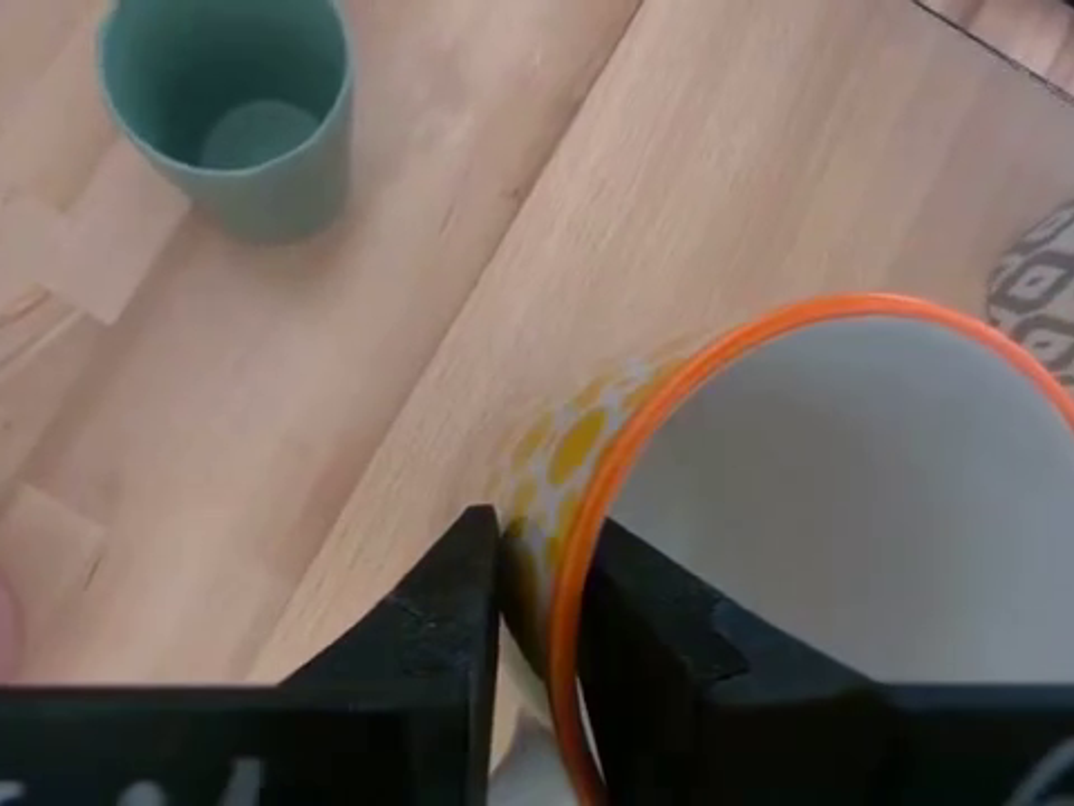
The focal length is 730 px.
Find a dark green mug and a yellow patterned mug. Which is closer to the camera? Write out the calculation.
Dark green mug: pixel (229, 70), depth ≈ 31.6 cm
Yellow patterned mug: pixel (893, 533), depth ≈ 13.0 cm
Comparison: 13.0 < 31.6
Closer to the camera: yellow patterned mug
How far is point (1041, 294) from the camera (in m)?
0.203
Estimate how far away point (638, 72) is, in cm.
37.6
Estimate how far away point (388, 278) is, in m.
0.352
